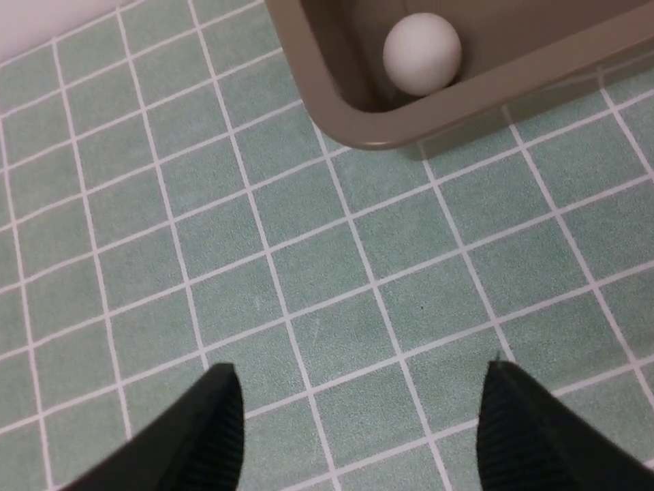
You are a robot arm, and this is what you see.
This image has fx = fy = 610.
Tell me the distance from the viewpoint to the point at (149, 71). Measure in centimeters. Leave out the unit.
38.6
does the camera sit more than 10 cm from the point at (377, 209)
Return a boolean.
true
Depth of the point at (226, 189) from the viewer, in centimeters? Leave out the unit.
34.5
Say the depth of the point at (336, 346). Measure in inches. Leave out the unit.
11.8
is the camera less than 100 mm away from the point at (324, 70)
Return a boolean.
false
